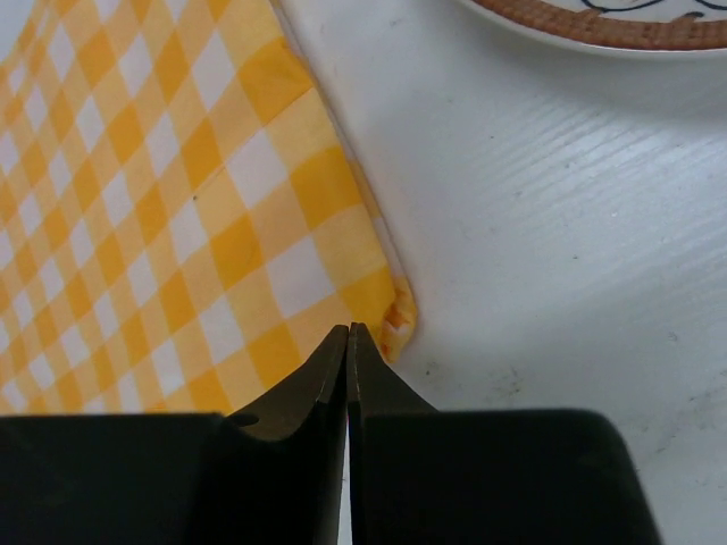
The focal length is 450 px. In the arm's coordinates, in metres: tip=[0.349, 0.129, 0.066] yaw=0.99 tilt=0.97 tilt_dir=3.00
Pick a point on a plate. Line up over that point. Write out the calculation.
Plate: at (670, 28)
Spot straight below the gripper: (385, 325)
Gap right in the image ≈ 0.088 m
Gap up in the image ≈ 0.078 m
Image right, in the arm's axes = (cos(yaw), sin(yaw)) = (cos(0.99), sin(0.99)) = (0.549, 0.836)
Image up, in the arm's axes = (-sin(yaw), cos(yaw)) = (-0.836, 0.549)
Move = gap right × image right + gap up × image up = 0.088 × (0.549, 0.836) + 0.078 × (-0.836, 0.549) = (-0.017, 0.116) m
Target = tip + move = (0.349, 0.129) + (-0.017, 0.116) = (0.332, 0.245) m
Length of the move = √((-0.017)² + 0.116²) = 0.117 m
Already lined up (within 0.02 m)? 0.117 ≥ 0.02, so no
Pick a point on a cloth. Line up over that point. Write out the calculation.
Cloth: at (193, 232)
Spot straight below the gripper: (385, 325)
Gap right in the image ≈ -0.102 m
Gap up in the image ≈ 0.039 m
Image right, in the arm's axes = (cos(yaw), sin(yaw)) = (cos(0.99), sin(0.99)) = (0.549, 0.836)
Image up, in the arm's axes = (-sin(yaw), cos(yaw)) = (-0.836, 0.549)
Move = gap right × image right + gap up × image up = -0.102 × (0.549, 0.836) + 0.039 × (-0.836, 0.549) = (-0.089, -0.064) m
Target = tip + move = (0.349, 0.129) + (-0.089, -0.064) = (0.260, 0.065) m
Length of the move = √((-0.089)² + (-0.064)²) = 0.110 m
Already lined up (within 0.02 m)? 0.110 ≥ 0.02, so no
